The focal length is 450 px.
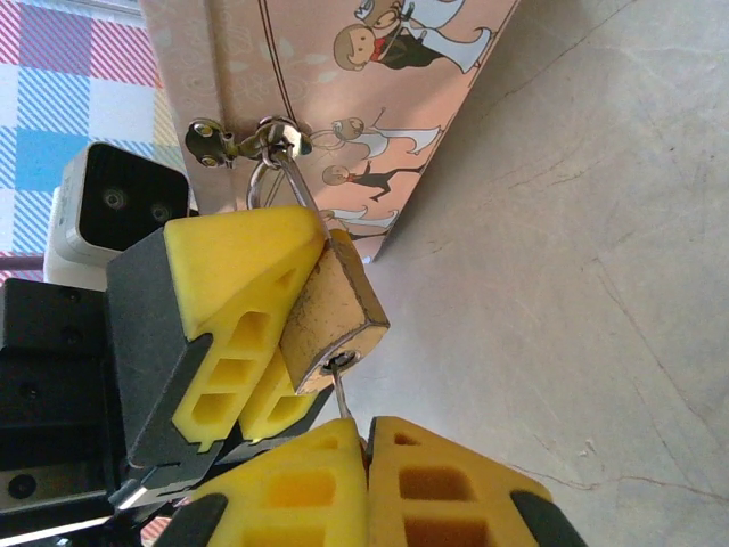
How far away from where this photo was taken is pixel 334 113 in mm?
132

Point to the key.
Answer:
[341, 390]

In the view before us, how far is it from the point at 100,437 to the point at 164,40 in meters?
0.105

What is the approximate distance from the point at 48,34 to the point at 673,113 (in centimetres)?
80.4

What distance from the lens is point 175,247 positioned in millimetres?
107

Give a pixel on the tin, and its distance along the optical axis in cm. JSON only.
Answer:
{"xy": [376, 113], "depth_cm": 13.5}

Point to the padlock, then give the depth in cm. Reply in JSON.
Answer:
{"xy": [330, 308], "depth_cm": 10.3}

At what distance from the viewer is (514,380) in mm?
143

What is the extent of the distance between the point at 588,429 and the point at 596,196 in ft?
0.197

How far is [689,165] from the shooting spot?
0.093 metres

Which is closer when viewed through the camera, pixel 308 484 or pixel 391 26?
pixel 308 484

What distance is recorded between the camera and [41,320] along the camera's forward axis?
126 millimetres

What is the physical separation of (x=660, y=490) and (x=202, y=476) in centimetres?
11.2

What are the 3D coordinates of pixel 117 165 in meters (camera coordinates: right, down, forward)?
(-0.092, -0.041, 0.169)

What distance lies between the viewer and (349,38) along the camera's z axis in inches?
4.35

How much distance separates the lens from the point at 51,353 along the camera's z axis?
0.124m

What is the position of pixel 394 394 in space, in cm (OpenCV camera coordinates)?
(1.8, 6.0, 22.5)

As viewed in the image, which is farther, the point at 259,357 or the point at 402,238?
the point at 402,238

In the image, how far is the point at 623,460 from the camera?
10.5 centimetres

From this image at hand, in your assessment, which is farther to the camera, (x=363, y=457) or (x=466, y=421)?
(x=466, y=421)
